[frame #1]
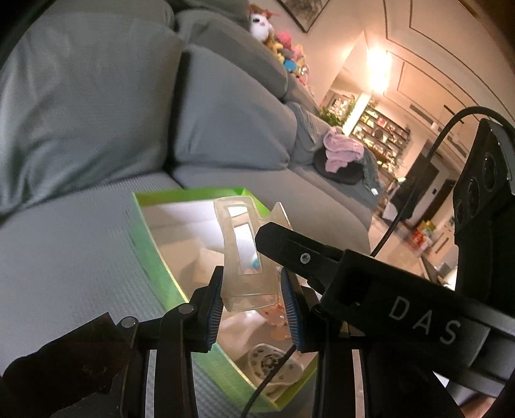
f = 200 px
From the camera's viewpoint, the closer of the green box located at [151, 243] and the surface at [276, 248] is the surface at [276, 248].
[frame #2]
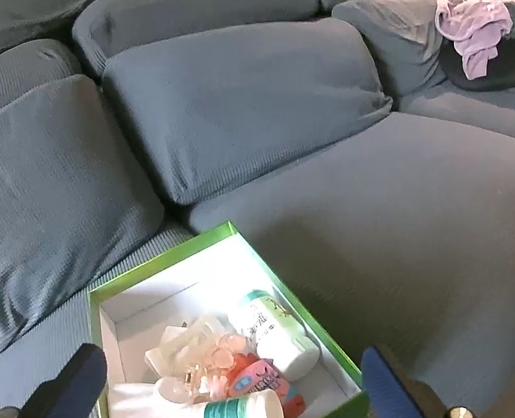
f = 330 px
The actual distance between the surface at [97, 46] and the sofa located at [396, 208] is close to 26.0 in.
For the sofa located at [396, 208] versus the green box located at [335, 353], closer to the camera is the green box.
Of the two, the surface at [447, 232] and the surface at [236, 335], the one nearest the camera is the surface at [236, 335].
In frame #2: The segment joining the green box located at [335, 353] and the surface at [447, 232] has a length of 10.9 in.
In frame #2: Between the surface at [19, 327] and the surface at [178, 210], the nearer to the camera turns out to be the surface at [19, 327].
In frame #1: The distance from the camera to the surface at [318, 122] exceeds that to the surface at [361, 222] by 12.6 in.
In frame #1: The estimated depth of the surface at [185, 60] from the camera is 13.8 in.
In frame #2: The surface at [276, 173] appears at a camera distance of 25.5 in.
